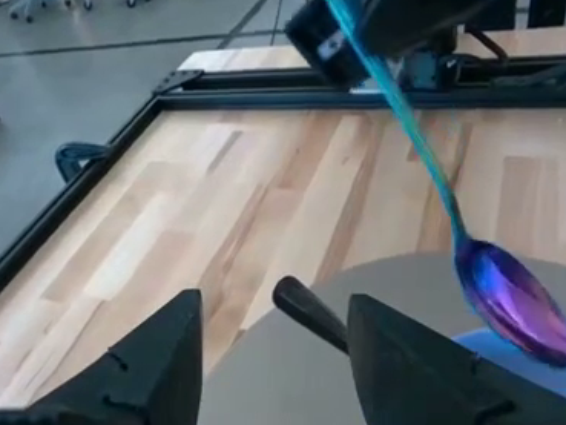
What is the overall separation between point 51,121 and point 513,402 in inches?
122.22

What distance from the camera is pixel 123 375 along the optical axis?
65 mm

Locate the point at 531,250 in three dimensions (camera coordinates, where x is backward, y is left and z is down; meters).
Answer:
(-0.401, -0.190, 0.030)

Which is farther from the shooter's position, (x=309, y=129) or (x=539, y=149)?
(x=309, y=129)

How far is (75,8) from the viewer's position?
14.398ft

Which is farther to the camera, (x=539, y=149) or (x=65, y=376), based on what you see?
(x=539, y=149)

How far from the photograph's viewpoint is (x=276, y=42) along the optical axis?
2881 mm

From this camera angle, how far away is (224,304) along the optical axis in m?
0.418

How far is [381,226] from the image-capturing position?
17.79 inches

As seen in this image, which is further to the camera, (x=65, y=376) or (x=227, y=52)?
(x=227, y=52)

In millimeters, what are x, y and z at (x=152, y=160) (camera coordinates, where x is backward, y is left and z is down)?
(-615, 165, -65)

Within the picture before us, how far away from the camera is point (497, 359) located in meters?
0.269

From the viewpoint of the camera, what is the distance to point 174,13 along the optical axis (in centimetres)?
367.5

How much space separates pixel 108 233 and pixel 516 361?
406mm

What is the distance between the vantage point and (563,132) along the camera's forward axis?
0.498m

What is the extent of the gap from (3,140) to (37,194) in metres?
0.763

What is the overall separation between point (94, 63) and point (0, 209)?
1.474m

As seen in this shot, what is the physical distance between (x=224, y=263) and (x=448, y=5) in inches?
11.23

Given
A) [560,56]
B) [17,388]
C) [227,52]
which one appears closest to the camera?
[17,388]

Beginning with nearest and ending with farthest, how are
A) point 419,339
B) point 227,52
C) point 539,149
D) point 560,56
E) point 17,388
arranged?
point 419,339
point 17,388
point 539,149
point 560,56
point 227,52

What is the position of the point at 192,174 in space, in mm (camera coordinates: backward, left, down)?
(-574, 106, -44)

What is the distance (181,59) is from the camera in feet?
9.938

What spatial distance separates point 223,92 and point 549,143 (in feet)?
1.285
